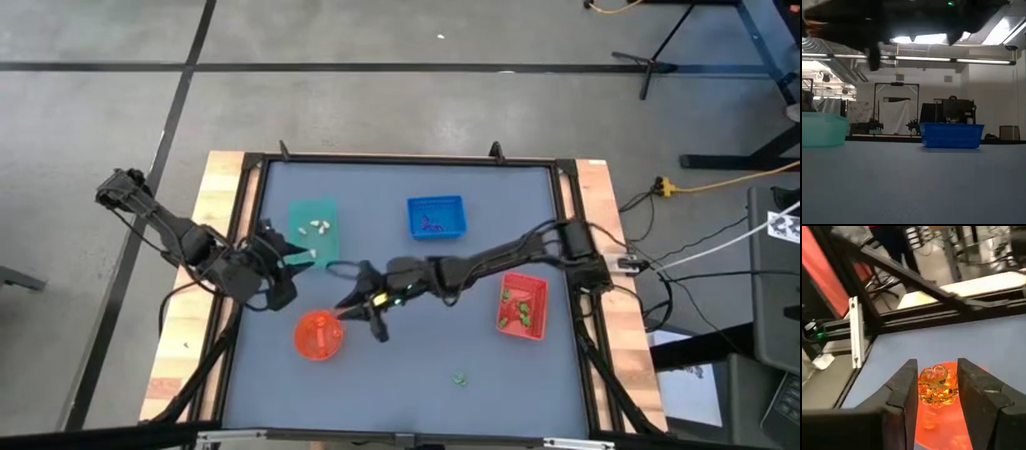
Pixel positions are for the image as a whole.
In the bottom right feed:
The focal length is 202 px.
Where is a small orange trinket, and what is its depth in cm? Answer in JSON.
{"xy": [936, 385], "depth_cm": 10.6}
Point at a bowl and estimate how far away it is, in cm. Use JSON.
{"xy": [931, 424], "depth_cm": 25.8}
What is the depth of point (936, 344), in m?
0.404
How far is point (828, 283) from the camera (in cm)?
227.7
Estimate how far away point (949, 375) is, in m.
0.105
